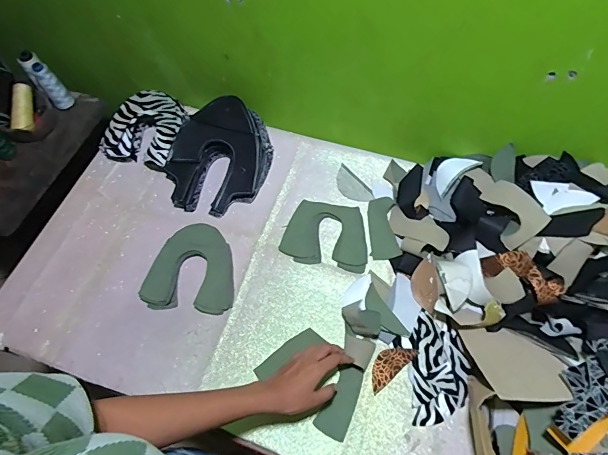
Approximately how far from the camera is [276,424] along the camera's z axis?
618mm

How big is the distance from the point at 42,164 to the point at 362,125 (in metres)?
0.729

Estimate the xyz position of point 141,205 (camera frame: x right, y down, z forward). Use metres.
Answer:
(-0.345, -0.046, 0.823)

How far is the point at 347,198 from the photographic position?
31.51 inches

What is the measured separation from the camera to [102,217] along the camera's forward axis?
32.17 inches

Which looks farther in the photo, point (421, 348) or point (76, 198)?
point (76, 198)

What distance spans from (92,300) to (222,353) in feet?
0.896

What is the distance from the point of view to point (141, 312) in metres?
0.713

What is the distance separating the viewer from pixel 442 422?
0.607 meters

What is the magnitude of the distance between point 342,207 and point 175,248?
0.339 m

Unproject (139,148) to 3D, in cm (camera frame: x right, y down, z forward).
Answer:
(-37.8, -18.2, 89.1)

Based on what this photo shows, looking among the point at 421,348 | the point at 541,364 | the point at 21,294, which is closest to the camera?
the point at 541,364

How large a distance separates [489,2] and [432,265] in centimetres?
41.6

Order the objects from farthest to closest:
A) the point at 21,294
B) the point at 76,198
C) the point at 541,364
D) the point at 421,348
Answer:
the point at 76,198, the point at 21,294, the point at 421,348, the point at 541,364

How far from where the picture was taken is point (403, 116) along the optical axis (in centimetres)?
80.5

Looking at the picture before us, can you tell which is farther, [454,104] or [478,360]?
[454,104]

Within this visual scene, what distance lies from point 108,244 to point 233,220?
0.255 metres

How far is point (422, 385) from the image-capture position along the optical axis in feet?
2.055

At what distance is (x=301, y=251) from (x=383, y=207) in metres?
0.188

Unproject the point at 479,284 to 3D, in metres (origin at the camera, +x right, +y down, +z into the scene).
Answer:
(0.291, 0.095, 0.644)

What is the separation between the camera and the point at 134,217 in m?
0.812

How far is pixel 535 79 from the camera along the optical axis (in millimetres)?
608

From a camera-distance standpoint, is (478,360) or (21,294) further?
(21,294)
